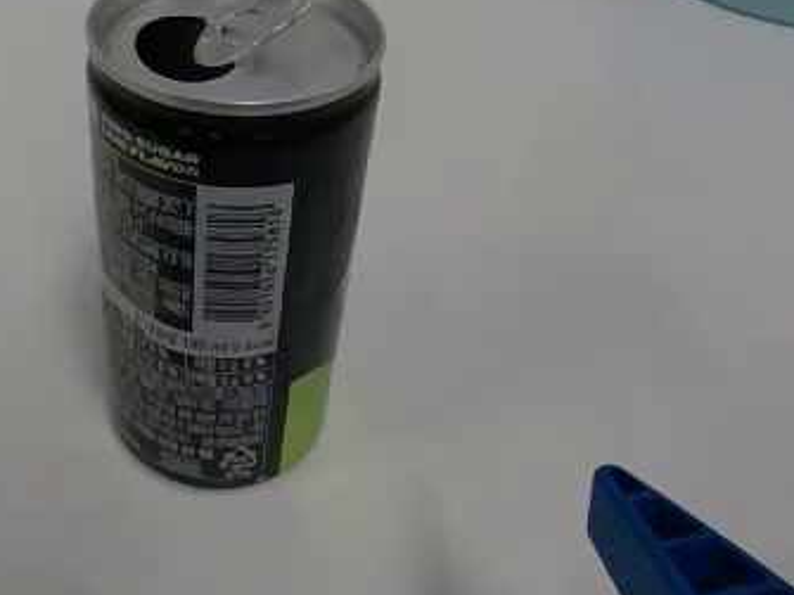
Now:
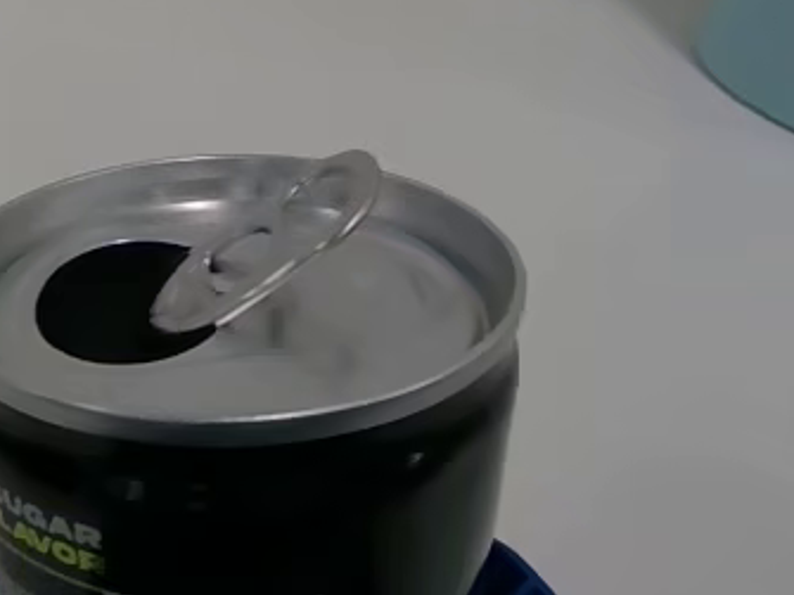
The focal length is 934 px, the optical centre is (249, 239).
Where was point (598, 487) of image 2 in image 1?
[516, 215]
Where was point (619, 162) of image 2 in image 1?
[554, 17]
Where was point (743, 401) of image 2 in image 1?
[627, 166]
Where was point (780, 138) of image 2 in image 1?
out of view
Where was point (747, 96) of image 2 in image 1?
out of view
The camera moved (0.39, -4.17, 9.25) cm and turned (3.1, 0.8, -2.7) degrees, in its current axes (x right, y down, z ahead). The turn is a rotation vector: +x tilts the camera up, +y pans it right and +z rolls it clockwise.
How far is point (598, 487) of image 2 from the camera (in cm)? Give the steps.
Same point in image 1: (516, 215)
Lens distortion: small
Corrected for the turn = (516, 215) rotated by (-3.1, -0.8, 2.7) degrees = (502, 278)
Shift in y = 278 - 487 = -209 px
Pixels from centre = 278 - 239 = 39 px
Depth = (focal length * move down - pixels from centre * move ahead) / shift = (934 * (-4.17) - 39 * 9.25) / (-209) = (-3894.78 - 360.75) / (-209) = -4255.53 / (-209) = 20.4 cm
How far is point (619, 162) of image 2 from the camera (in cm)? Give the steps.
Same point in image 1: (554, 17)
Lens distortion: small
Corrected for the turn = (554, 17) rotated by (-3.1, -0.8, 2.7) degrees = (545, 85)
Shift in y = 85 - 162 = -77 px
Pixels from centre = 85 - 239 = -154 px
Depth = (focal length * move down - pixels from centre * move ahead) / shift = (934 * (-4.17) - (-154) * 9.25) / (-77) = (-3894.78 - (-1424.5)) / (-77) = -2470.28 / (-77) = 32.1 cm
